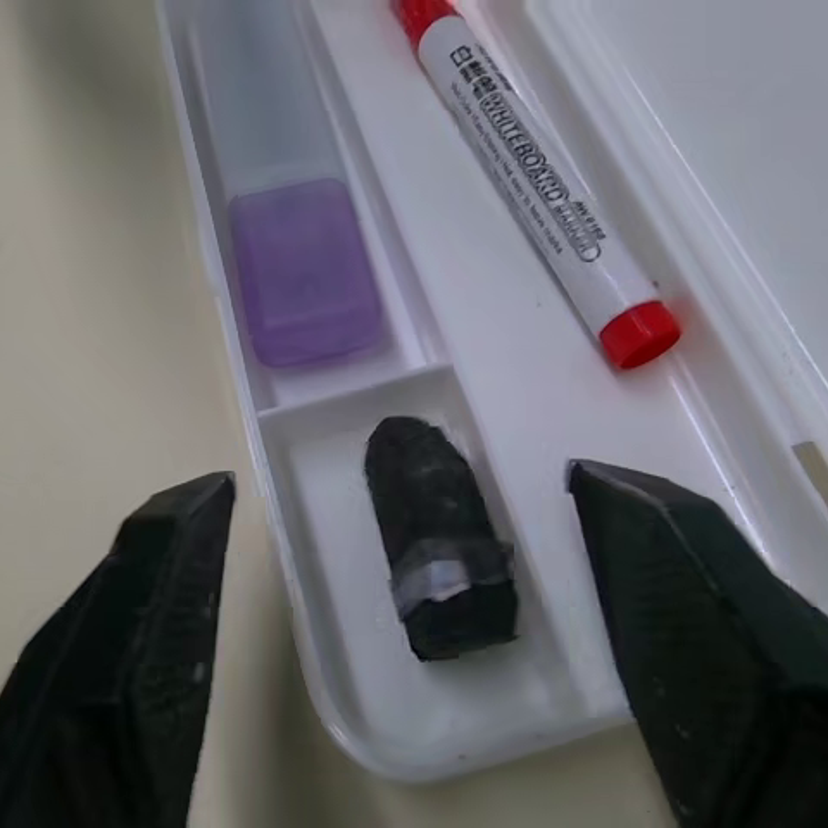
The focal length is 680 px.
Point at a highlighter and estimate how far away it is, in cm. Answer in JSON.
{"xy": [288, 240], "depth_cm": 13.8}
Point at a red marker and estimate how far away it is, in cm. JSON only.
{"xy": [532, 181], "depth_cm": 14.4}
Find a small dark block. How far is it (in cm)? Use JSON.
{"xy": [439, 539], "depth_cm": 10.7}
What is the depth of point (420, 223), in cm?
15.1
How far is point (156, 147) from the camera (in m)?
0.17
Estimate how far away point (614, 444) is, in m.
0.13
